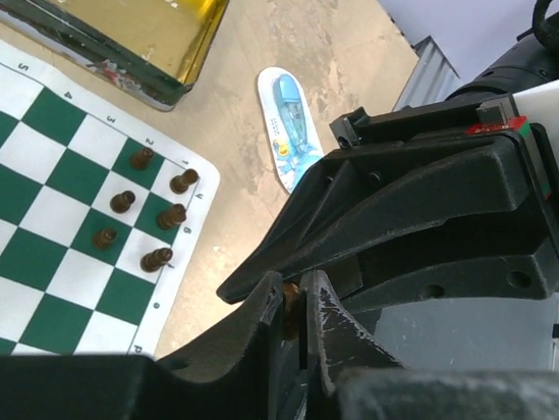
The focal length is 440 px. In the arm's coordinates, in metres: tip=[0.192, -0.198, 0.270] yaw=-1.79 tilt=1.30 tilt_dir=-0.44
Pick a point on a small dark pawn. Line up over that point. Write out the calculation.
Small dark pawn: pixel (158, 258)
Spot straight below the gripper: (103, 340)
Gap right in the picture ≈ 0.023 m
Gap up in the picture ≈ 0.062 m
Picture right, in the arm's axes = (cos(yaw), sin(yaw)) = (cos(-1.79), sin(-1.79)) = (-0.217, -0.976)
Picture up, in the arm's axes = (-sin(yaw), cos(yaw)) = (0.976, -0.217)
Move = gap right × picture right + gap up × picture up = 0.023 × (-0.217, -0.976) + 0.062 × (0.976, -0.217) = (0.056, -0.036) m
New position = tip + move = (0.192, -0.198) + (0.056, -0.036) = (0.248, -0.234) m
Length of the move = √(0.056² + (-0.036)²) = 0.067 m
Lined up already (within 0.02 m)? 0.067 ≥ 0.02, so no
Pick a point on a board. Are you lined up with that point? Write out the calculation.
Board: pixel (11, 147)
Spot straight below the gripper: (103, 340)
Gap right in the picture ≈ -0.092 m
Gap up in the picture ≈ 0.134 m
Picture right, in the arm's axes = (cos(yaw), sin(yaw)) = (cos(-1.79), sin(-1.79)) = (-0.217, -0.976)
Picture up, in the arm's axes = (-sin(yaw), cos(yaw)) = (0.976, -0.217)
Move = gap right × picture right + gap up × picture up = -0.092 × (-0.217, -0.976) + 0.134 × (0.976, -0.217) = (0.151, 0.061) m
New position = tip + move = (0.192, -0.198) + (0.151, 0.061) = (0.343, -0.137) m
Length of the move = √(0.151² + 0.061²) = 0.163 m
Lined up (within 0.02 m)? 0.163 ≥ 0.02, so no
